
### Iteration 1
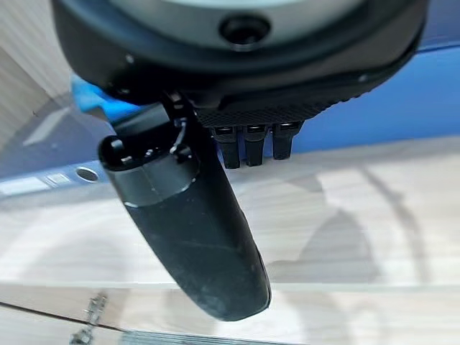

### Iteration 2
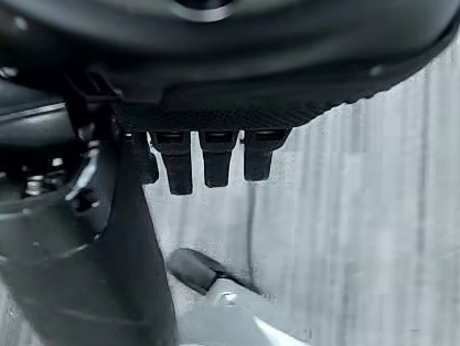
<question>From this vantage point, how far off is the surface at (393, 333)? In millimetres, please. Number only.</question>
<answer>580</answer>
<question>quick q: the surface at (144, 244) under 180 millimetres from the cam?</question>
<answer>Yes</answer>
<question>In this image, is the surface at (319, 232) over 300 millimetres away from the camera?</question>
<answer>Yes</answer>
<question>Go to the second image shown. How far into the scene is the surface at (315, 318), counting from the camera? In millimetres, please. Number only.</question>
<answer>586</answer>
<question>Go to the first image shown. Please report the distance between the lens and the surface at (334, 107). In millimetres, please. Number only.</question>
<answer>153</answer>
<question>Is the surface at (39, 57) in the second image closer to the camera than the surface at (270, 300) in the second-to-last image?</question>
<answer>Yes</answer>
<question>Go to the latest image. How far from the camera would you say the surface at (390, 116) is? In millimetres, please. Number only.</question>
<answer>691</answer>
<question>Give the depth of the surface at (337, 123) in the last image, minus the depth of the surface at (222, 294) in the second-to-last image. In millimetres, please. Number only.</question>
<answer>594</answer>
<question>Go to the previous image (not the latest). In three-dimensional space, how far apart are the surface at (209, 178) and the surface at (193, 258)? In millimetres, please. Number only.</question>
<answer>32</answer>
